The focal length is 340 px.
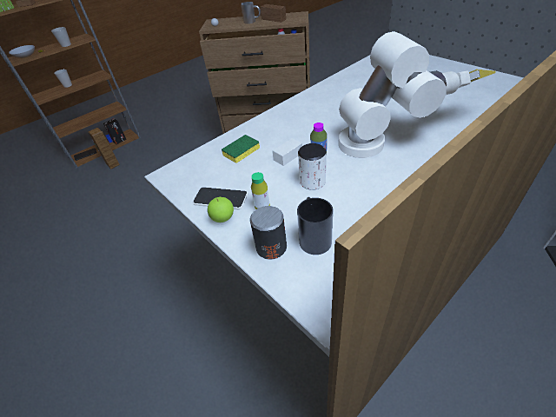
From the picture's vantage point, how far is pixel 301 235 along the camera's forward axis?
76.9cm

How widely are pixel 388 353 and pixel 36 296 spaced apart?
1705 millimetres

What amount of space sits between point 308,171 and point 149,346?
110.9 cm

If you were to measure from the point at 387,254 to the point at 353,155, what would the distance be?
0.59 m

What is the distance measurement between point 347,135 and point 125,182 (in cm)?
176.6

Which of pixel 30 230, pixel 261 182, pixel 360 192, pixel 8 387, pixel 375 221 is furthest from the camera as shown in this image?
pixel 30 230

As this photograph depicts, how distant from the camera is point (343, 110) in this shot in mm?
1000

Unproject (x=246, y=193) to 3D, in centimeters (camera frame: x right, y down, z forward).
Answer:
(-8.9, -4.2, 94.8)

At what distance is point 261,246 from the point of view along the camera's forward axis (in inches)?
29.76

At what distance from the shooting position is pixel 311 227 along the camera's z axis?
0.72 meters

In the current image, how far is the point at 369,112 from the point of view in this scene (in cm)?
92.4

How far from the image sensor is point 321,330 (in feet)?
2.16

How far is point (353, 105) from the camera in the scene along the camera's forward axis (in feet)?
3.15

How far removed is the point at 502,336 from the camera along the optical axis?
1.37 m

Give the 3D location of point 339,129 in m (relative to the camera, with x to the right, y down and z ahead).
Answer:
(0.207, -0.269, 1.147)

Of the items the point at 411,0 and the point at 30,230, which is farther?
the point at 30,230

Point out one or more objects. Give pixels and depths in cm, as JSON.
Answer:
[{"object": "can", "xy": [268, 232], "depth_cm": 71.7}, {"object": "block", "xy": [287, 151], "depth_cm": 101.7}, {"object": "mug", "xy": [314, 232], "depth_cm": 73.1}, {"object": "bottle", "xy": [260, 190], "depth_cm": 84.6}]

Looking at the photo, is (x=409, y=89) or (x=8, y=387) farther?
(x=8, y=387)
